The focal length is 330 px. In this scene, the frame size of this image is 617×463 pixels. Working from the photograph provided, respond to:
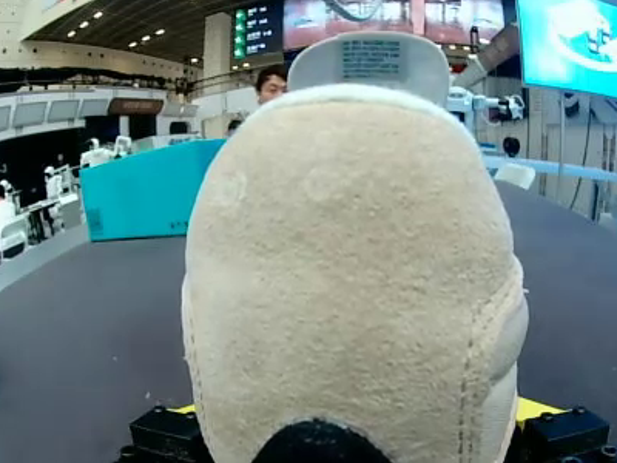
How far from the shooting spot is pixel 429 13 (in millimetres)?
4357

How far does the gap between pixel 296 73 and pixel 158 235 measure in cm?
43.1

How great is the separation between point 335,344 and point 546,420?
61 mm

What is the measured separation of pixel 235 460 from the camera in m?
0.051

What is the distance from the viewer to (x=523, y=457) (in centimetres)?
5.3

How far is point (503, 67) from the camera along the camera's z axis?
178.66 inches

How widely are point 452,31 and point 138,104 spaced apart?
20.680 ft

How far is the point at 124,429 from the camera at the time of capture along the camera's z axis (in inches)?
4.85

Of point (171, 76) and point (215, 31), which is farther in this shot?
point (171, 76)

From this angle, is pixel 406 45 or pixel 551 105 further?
pixel 551 105

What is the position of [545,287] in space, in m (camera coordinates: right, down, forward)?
(0.198, 0.044, 0.219)

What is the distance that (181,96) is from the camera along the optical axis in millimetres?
6778

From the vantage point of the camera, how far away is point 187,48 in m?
6.125

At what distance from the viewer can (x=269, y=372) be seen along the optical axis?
0.162 ft

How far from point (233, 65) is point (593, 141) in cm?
598.6

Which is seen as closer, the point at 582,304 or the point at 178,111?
the point at 582,304

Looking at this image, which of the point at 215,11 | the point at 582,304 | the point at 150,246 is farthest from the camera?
the point at 215,11

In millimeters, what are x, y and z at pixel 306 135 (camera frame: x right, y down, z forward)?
(-1, -16, 53)

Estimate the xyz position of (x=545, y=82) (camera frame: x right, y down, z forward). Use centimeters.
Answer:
(100.4, -72.1, 107.0)

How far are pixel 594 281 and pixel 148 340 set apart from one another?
383mm

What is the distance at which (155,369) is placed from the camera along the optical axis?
0.173 meters

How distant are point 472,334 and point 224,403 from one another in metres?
0.045

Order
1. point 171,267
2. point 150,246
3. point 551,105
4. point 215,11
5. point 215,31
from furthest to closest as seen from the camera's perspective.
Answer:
point 215,31, point 215,11, point 551,105, point 150,246, point 171,267
